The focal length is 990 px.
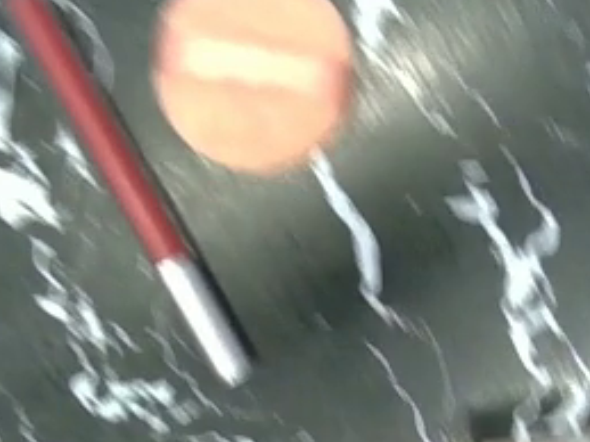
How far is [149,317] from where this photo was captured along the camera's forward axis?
0.316m

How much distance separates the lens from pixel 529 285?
305 millimetres

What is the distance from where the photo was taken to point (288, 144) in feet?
0.979

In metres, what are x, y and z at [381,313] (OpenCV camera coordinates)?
(0.028, 0.029, 0.310)

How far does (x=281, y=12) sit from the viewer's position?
29.4cm

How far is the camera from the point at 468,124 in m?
0.304

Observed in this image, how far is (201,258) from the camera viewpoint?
31.3cm

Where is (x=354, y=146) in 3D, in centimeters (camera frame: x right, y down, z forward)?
(1.9, -2.2, 30.7)

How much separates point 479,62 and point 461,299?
7.2 cm

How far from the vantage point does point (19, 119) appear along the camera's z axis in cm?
31.6

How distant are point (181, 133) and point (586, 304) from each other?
135 mm

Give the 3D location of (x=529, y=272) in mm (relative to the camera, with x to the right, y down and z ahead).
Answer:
(73, 16, 305)

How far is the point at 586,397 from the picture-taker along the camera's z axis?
0.306 m

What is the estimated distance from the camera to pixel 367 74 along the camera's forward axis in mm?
306

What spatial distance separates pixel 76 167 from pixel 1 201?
0.027m

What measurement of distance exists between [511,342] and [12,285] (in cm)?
15.9

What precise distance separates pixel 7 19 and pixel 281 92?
8.8 cm
